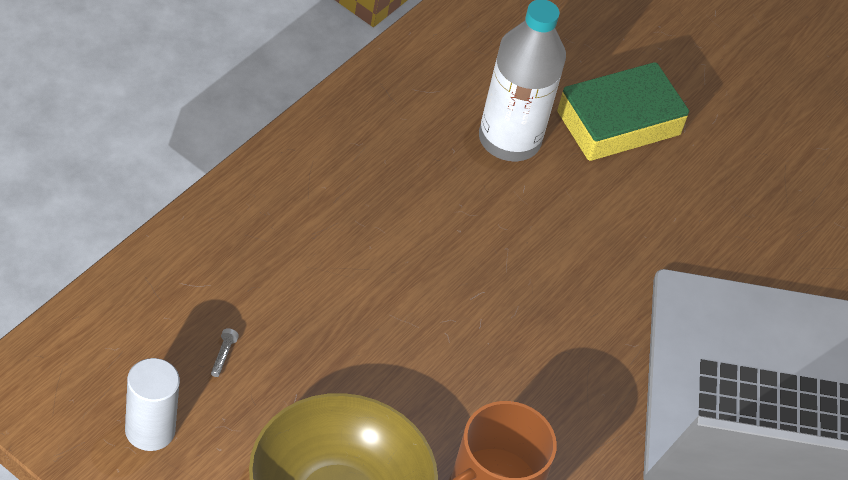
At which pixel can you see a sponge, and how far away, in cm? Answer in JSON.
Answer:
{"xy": [622, 111], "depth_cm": 211.9}

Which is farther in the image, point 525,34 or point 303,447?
point 525,34

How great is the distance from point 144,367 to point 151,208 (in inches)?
44.85

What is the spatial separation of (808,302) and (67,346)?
702 millimetres

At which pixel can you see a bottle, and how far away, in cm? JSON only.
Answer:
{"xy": [523, 85], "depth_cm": 202.0}

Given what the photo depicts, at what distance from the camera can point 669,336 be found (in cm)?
199.0

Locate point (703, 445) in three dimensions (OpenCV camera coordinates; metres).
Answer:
(0.229, 0.169, 1.742)

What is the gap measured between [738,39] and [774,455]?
0.65m

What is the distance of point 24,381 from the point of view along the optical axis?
6.159 ft

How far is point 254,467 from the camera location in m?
1.81

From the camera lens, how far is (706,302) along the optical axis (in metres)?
2.02

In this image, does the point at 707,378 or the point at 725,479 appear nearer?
the point at 725,479

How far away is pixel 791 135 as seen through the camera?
218.1 cm

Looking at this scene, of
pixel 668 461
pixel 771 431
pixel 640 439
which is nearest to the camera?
pixel 771 431

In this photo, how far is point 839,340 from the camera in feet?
6.61

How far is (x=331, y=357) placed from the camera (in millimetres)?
1937

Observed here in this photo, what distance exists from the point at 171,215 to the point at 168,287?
0.08m

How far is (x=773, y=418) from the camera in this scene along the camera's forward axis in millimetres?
1948

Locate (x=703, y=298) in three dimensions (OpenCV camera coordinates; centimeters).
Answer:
(26.6, 5.6, 202.2)
